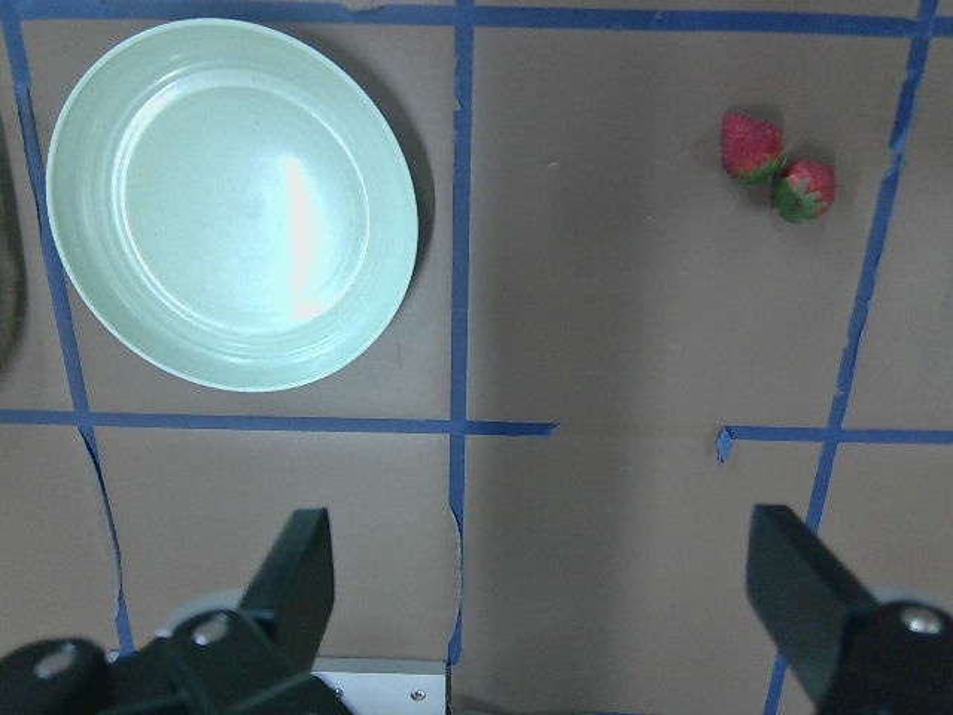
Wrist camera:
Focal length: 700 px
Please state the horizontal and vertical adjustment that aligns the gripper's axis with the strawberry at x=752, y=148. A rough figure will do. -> Right by 12 cm; up by 10 cm.
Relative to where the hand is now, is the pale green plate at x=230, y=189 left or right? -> Left.
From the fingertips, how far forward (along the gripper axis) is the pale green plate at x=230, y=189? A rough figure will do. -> 25 cm.
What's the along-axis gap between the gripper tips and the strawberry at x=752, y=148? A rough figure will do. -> 23 cm.
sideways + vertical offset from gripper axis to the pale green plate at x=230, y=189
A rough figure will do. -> Left by 16 cm; up by 8 cm.
